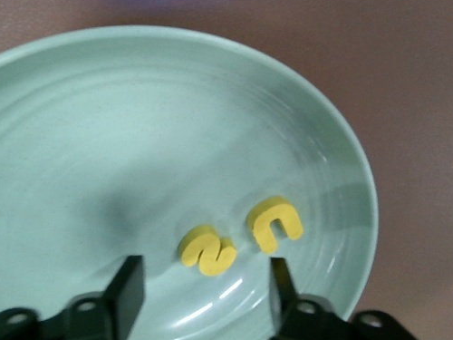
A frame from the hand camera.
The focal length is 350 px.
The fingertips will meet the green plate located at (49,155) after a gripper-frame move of 6.0cm left, 6.0cm up and 2.2cm back.
